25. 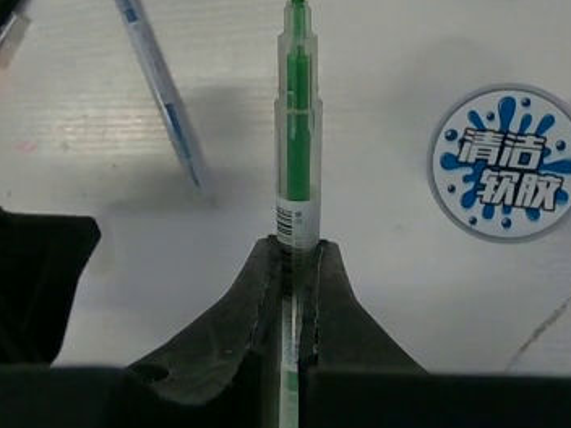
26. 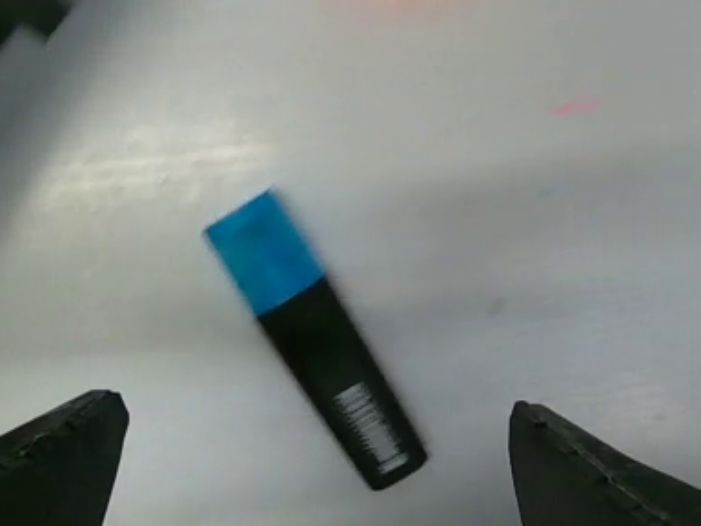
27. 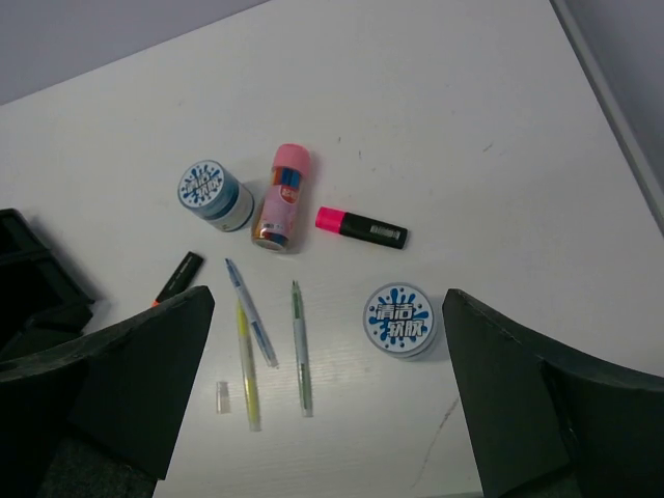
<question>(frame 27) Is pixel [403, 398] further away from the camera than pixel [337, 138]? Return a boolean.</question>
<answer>false</answer>
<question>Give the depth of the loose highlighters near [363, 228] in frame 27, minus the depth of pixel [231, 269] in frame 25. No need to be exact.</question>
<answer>10 cm</answer>
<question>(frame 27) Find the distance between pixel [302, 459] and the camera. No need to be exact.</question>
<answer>~40 cm</answer>
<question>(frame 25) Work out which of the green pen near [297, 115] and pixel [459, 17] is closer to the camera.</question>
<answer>the green pen near [297, 115]</answer>
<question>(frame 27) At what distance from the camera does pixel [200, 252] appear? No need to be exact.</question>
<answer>~52 cm</answer>
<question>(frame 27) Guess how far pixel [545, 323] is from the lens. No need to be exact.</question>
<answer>~38 cm</answer>
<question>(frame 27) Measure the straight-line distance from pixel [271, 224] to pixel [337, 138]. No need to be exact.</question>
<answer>~15 cm</answer>
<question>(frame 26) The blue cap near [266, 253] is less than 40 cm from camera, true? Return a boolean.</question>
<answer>true</answer>
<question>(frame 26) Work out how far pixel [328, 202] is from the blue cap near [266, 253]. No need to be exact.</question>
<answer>~3 cm</answer>
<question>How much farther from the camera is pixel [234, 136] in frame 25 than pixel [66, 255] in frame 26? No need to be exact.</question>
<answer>11 cm</answer>
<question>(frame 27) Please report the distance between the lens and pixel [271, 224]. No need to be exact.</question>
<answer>~45 cm</answer>
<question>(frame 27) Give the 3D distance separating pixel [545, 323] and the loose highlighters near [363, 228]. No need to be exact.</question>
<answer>~20 cm</answer>
